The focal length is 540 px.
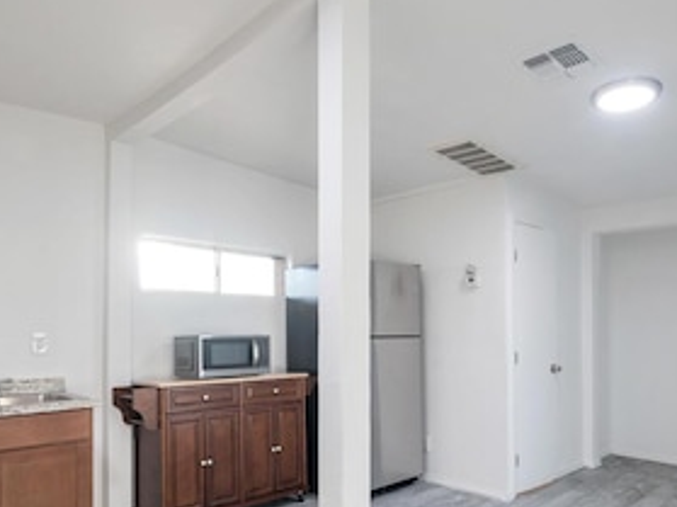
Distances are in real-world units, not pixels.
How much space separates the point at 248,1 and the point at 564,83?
1.48m

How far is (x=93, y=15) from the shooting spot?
2494 millimetres

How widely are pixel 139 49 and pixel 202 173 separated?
4.58 ft

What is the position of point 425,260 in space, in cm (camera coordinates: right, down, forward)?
(77, 12, 455)

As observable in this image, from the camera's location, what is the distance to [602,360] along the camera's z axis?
5.11m

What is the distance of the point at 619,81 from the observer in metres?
2.64

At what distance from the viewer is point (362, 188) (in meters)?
1.99

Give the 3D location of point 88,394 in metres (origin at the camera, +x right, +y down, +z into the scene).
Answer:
(-1.52, 0.93, 3.42)

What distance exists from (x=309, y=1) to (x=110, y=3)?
2.64ft

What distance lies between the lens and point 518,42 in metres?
2.40

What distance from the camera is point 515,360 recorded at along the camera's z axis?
3.87 m

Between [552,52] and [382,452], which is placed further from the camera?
[382,452]

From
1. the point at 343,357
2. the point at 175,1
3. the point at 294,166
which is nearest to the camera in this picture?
the point at 343,357

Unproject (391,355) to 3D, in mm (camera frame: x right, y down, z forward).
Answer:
(438, 830, 4054)

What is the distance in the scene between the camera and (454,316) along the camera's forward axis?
4.24m

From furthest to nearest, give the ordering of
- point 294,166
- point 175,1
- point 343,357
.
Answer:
point 294,166, point 175,1, point 343,357

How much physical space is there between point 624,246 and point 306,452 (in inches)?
149

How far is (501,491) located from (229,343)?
88.1 inches

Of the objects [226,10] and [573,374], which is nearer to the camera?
[226,10]

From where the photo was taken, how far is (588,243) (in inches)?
193

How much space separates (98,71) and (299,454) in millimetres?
2570

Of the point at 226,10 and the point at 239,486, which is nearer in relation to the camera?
the point at 226,10

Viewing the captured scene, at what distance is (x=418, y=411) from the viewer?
4211mm
